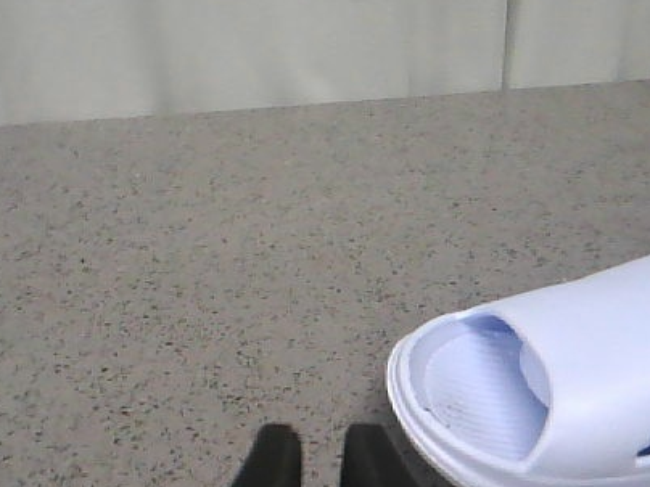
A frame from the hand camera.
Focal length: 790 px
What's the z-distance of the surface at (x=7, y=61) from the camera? 51.7 cm.
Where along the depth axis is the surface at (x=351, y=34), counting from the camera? 55.4 cm.
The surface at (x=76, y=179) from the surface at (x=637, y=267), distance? 32.0 cm.
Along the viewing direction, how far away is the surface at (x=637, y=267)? 31.0 cm.
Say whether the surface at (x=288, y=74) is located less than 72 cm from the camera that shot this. Yes.
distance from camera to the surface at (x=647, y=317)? 28.0 cm.
